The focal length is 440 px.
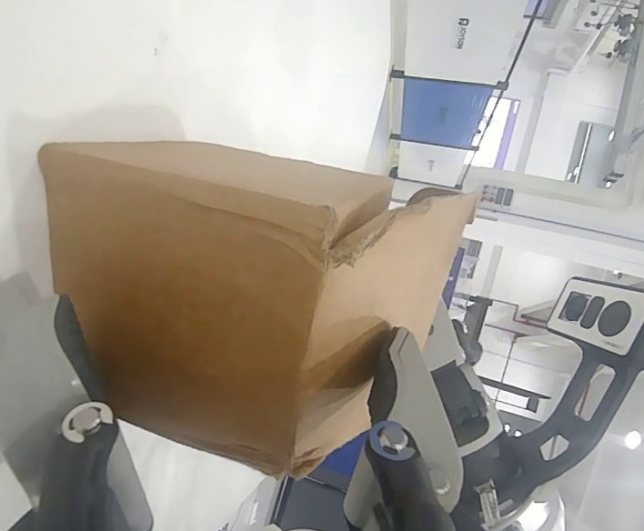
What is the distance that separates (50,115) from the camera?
10.9cm

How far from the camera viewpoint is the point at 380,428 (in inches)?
3.62

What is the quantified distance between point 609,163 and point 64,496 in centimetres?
671.4

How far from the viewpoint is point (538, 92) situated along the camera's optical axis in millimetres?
6162

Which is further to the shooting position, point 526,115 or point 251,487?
point 526,115

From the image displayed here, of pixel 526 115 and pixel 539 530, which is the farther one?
pixel 526 115

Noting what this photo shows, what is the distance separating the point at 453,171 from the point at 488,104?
136.2 cm

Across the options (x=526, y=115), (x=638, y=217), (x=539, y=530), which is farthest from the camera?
(x=526, y=115)

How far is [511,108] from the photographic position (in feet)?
20.611

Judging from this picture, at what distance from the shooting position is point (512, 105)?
6270 mm

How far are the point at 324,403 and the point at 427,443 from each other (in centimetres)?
2.9

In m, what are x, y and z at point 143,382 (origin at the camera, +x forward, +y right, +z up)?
(0.115, -0.050, -0.033)

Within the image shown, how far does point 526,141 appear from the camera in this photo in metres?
6.237

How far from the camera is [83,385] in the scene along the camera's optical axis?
0.278 ft

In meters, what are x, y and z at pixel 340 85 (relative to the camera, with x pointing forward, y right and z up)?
(0.426, 0.015, 0.161)

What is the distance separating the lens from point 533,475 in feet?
0.732

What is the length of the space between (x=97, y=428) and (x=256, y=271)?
4.7 cm

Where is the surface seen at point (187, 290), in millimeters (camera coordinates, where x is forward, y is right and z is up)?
(103, -32, -6)

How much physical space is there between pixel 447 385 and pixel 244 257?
127 mm

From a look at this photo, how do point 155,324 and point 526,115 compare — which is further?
point 526,115

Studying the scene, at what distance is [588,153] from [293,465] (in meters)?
6.822

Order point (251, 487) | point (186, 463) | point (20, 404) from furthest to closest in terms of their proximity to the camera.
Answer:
point (251, 487), point (186, 463), point (20, 404)

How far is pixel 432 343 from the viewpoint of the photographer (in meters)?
0.180
